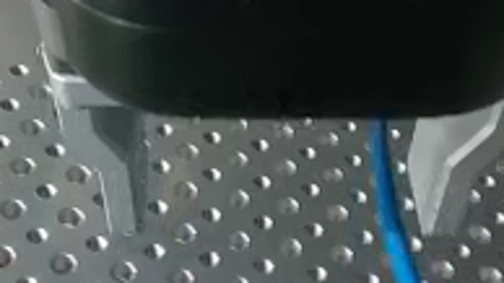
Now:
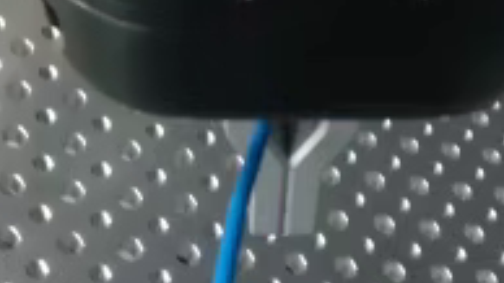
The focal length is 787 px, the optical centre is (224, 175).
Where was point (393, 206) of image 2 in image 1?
[499, 259]
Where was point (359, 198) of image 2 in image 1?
[464, 251]
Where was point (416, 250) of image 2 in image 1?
out of view
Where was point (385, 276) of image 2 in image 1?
out of view
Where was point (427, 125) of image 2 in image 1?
out of view
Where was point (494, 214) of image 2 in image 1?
out of view
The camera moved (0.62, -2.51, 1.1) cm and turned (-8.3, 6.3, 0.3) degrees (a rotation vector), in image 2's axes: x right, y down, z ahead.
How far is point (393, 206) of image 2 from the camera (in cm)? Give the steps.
In image 1: (499, 259)
Lens distortion: small
Corrected for the turn = (499, 259) rotated by (8.3, -6.3, -0.3) degrees = (404, 143)
Disparity in y = 143 - 206 = -63 px
Pixels from centre = 143 - 175 = -32 px
Depth = (focal length * move down - pixels from centre * move ahead) / disparity = (787 * (-2.51) - (-32) * 1.1) / (-63) = (-1975.37 - (-35.2)) / (-63) = -1940.17 / (-63) = 30.8 cm
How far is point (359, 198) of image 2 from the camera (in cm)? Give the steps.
In image 1: (464, 251)
Lens distortion: small
Corrected for the turn = (464, 251) rotated by (8.3, -6.3, -0.3) degrees = (371, 135)
Disparity in y = 135 - 198 = -63 px
Pixels from centre = 135 - 175 = -40 px
Depth = (focal length * move down - pixels from centre * move ahead) / disparity = (787 * (-2.51) - (-40) * 1.1) / (-63) = (-1975.37 - (-44)) / (-63) = -1931.37 / (-63) = 30.7 cm
